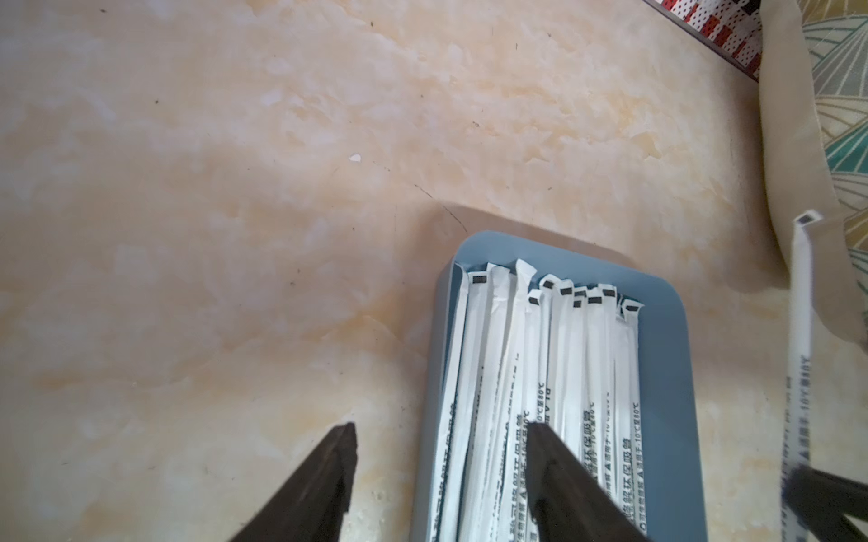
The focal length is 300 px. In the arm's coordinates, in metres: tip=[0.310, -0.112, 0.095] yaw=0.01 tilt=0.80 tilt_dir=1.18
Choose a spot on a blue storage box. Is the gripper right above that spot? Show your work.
Blue storage box: pixel (670, 437)
Where the gripper would land: (382, 402)
Offset right in the picture ≈ 0.208 m
Offset up in the picture ≈ -0.032 m
Picture right, in the arm's axes = (cos(yaw), sin(yaw)) = (cos(0.01), sin(0.01)) = (1.000, 0.010)
Picture up, in the arm's axes = (-sin(yaw), cos(yaw)) = (-0.010, 1.000)
Move = offset right * picture right + offset up * picture up = 0.208 * (1.000, 0.010) + (-0.032) * (-0.010, 1.000) = (0.208, -0.030) m
Target = tip + move = (0.310, -0.112) + (0.208, -0.030) = (0.518, -0.142) m
Distance to move = sqrt(0.208^2 + (-0.030)^2) = 0.210 m
Lined up (within 0.02 m)? 0.210 >= 0.02, so no
